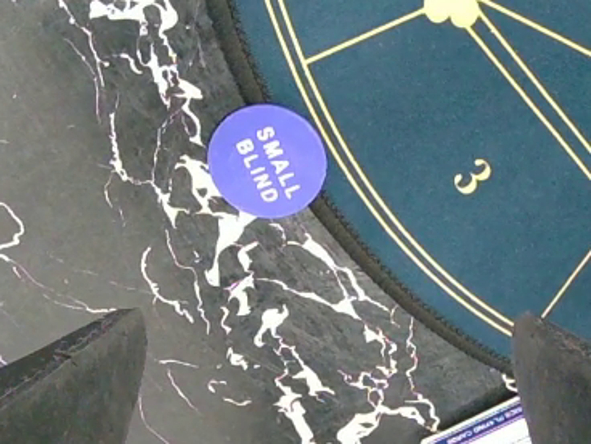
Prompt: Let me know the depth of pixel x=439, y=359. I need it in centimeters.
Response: 30.7 cm

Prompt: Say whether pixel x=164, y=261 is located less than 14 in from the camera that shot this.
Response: yes

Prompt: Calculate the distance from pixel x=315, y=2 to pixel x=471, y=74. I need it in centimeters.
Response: 6.9 cm

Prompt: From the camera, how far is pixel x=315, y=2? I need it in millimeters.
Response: 240 mm

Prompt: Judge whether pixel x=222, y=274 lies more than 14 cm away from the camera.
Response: yes

